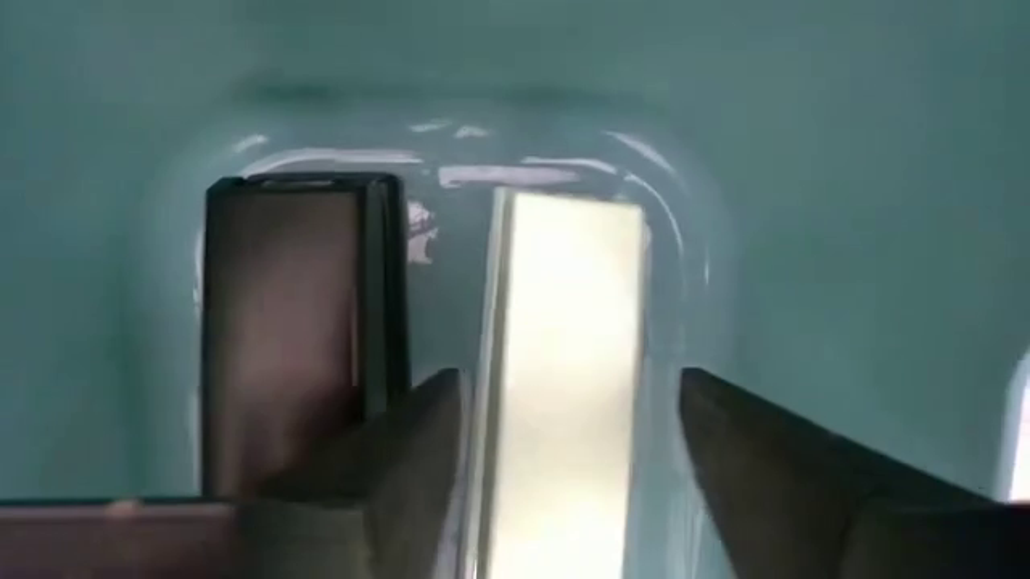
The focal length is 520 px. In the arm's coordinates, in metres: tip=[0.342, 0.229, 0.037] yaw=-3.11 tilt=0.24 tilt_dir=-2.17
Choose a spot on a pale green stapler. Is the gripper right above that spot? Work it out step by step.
Pale green stapler: pixel (564, 386)
Where the gripper would land: (567, 385)
Offset right in the image ≈ -0.003 m
Offset up in the image ≈ 0.003 m
Image right, in the arm's axes = (cos(yaw), sin(yaw)) = (cos(-3.11), sin(-3.11)) = (-1.000, -0.032)
Image up, in the arm's axes = (-sin(yaw), cos(yaw)) = (0.032, -1.000)
Move = offset right * image right + offset up * image up = -0.003 * (-1.000, -0.032) + 0.003 * (0.032, -1.000) = (0.003, -0.003) m
New position = tip + move = (0.342, 0.229) + (0.003, -0.003) = (0.345, 0.226) m
Length of the move = sqrt(0.003^2 + (-0.003)^2) = 0.004 m
Lined up (within 0.02 m)? 0.004 < 0.02, so yes
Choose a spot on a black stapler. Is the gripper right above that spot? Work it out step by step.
Black stapler: pixel (292, 328)
Where the gripper would land: (567, 385)
Offset right in the image ≈ -0.054 m
Offset up in the image ≈ 0.015 m
Image right, in the arm's axes = (cos(yaw), sin(yaw)) = (cos(-3.11), sin(-3.11)) = (-1.000, -0.032)
Image up, in the arm's axes = (-sin(yaw), cos(yaw)) = (0.032, -1.000)
Move = offset right * image right + offset up * image up = -0.054 * (-1.000, -0.032) + 0.015 * (0.032, -1.000) = (0.054, -0.013) m
New position = tip + move = (0.342, 0.229) + (0.054, -0.013) = (0.396, 0.216) m
Length of the move = sqrt(0.054^2 + (-0.013)^2) = 0.056 m
Lined up (within 0.02 m)? 0.056 >= 0.02, so no
